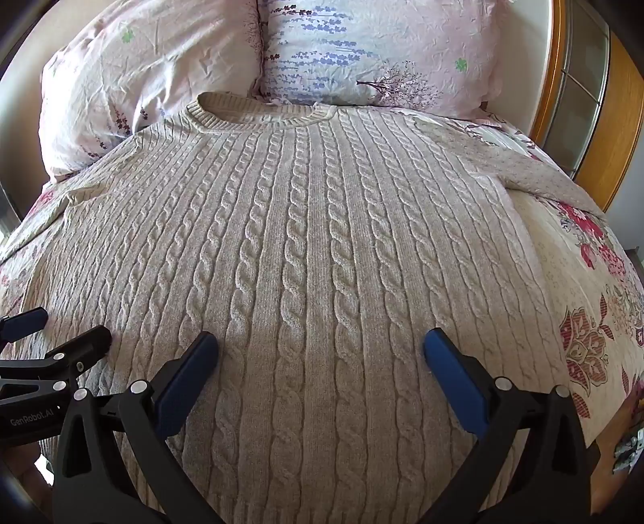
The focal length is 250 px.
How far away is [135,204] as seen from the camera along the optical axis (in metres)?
0.19

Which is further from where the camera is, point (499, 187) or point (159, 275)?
point (499, 187)

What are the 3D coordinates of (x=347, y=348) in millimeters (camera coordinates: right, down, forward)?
(13, 42, 115)

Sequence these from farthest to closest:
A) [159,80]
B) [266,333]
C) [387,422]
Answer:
[159,80] → [266,333] → [387,422]

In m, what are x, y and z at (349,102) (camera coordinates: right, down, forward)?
(0.044, -0.255, 0.336)

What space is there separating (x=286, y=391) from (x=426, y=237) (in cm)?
12.9

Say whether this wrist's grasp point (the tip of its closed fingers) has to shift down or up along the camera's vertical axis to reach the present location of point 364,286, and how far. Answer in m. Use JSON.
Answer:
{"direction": "up", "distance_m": 0.023}

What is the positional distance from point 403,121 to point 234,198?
25.1cm

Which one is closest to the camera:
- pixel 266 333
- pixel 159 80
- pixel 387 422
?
pixel 387 422

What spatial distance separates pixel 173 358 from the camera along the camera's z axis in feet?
0.34

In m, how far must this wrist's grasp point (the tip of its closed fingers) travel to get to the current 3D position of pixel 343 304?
0.02

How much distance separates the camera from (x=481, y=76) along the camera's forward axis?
261mm

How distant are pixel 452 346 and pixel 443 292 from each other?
0.05 m

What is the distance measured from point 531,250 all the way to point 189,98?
442mm

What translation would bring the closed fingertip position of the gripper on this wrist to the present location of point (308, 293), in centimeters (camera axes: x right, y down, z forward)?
(-0.8, -2.0, 0.4)

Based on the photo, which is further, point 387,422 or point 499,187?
point 499,187

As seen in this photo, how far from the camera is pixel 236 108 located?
29.9cm

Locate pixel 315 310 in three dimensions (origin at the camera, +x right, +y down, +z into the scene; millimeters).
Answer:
(-3, 25, 127)

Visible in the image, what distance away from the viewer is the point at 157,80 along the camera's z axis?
0.745 feet

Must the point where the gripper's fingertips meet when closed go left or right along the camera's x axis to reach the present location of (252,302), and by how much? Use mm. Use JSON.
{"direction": "left", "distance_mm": 38}

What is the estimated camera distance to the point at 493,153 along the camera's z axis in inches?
10.39

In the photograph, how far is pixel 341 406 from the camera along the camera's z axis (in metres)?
0.10

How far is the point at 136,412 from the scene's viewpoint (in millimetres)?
48

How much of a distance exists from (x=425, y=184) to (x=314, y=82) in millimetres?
247

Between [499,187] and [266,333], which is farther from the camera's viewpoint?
[499,187]

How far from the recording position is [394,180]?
0.20 m

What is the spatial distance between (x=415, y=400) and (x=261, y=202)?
164 millimetres
